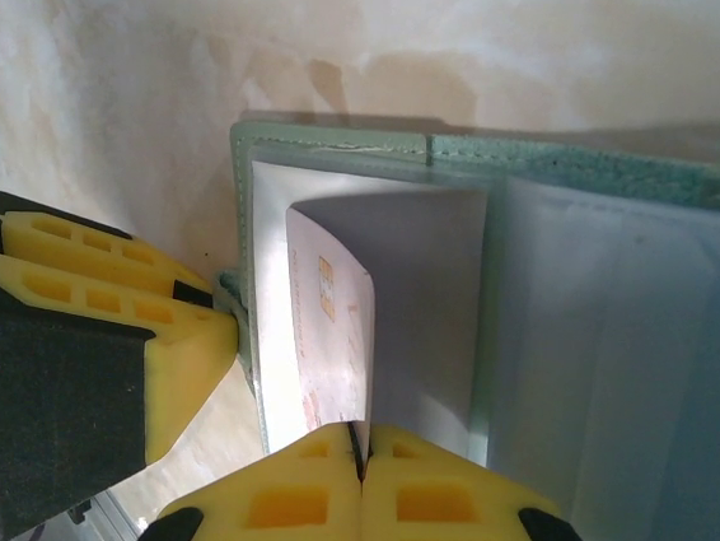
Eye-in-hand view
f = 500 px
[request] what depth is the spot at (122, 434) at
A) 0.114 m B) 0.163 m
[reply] A)
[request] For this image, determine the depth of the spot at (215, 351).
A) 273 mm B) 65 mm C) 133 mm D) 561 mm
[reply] C)
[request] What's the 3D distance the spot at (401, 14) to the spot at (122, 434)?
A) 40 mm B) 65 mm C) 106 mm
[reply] C)
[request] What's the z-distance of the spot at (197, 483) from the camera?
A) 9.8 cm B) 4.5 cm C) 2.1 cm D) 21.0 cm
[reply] D)
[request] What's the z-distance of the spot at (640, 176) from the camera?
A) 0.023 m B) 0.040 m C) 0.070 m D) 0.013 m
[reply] C)
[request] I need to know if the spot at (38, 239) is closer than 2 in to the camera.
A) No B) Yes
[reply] A)
